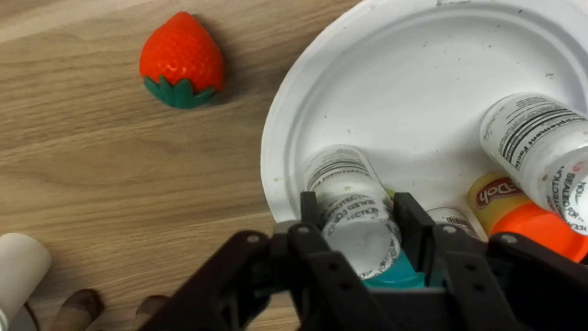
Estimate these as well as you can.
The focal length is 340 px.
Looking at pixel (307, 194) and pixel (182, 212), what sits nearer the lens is pixel (307, 194).
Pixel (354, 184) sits 16.6 centimeters from the camera.
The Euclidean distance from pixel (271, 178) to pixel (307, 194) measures 6.2 centimeters.
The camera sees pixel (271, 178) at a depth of 21.6 centimeters.
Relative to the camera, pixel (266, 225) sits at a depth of 26.1 centimeters.
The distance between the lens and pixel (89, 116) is 22.3 centimeters.
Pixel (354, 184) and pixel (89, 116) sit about 18.0 centimeters from each other.
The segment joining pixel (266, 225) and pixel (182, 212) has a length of 6.5 centimeters.
